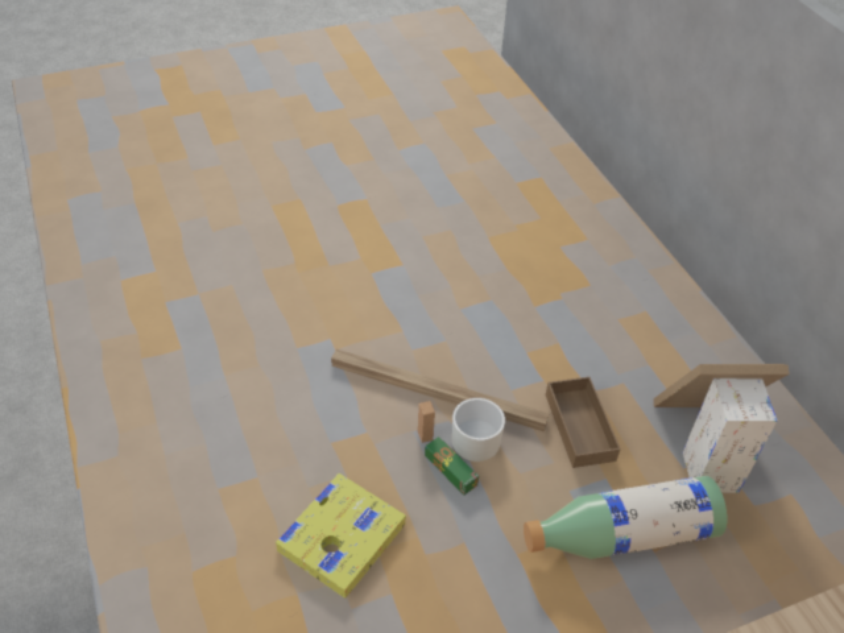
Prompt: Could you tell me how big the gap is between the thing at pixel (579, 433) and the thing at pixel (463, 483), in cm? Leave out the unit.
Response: 10.9

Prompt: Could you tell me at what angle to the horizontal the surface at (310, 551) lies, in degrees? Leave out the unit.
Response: 0

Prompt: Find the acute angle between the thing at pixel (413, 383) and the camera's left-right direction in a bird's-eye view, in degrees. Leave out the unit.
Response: 20

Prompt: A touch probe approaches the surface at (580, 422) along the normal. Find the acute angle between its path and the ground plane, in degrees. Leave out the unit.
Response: 90

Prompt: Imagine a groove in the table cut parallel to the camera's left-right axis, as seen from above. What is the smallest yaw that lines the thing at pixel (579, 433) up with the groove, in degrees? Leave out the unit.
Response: 79

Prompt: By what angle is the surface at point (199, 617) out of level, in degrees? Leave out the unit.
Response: 0

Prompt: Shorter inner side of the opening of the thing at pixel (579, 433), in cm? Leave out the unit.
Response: 4.8

